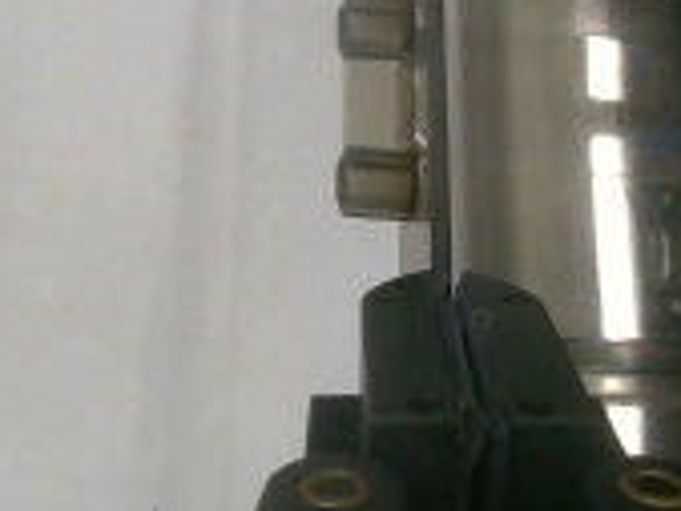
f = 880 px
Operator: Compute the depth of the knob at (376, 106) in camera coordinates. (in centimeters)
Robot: 11.8
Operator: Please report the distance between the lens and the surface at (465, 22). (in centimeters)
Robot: 23.7
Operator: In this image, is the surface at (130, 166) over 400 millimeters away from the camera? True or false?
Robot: False
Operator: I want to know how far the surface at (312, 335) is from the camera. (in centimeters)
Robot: 20.5
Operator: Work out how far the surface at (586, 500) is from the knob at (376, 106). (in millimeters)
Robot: 64
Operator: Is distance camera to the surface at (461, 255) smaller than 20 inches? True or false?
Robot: True
